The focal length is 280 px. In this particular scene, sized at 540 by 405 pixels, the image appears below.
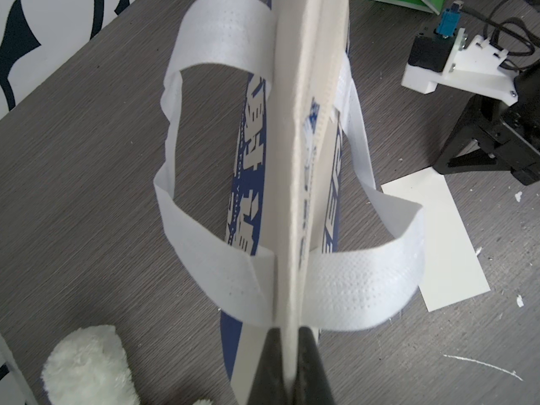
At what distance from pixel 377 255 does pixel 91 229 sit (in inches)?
15.16

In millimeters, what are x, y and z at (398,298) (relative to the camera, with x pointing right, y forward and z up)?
(45, 99, -31)

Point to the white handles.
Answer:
[366, 287]

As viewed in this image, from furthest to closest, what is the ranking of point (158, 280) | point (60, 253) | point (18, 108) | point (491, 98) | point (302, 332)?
point (18, 108), point (60, 253), point (158, 280), point (491, 98), point (302, 332)

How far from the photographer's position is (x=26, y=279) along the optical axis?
0.385 meters

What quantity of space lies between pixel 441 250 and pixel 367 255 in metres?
0.266

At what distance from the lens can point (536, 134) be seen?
0.692 ft

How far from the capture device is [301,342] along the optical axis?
0.086 metres

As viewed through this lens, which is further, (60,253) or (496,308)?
(60,253)

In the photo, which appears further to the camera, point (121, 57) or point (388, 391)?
point (121, 57)

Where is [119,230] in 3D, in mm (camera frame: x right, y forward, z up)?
(-188, 370, -31)

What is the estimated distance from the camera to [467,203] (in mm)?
307

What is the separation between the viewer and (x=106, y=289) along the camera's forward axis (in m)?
0.367

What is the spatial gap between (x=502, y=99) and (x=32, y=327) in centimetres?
55.7

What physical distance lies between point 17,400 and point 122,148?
0.357 m

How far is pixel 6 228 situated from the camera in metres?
0.396

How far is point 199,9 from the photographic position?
9.9cm

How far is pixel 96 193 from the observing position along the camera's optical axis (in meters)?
0.379
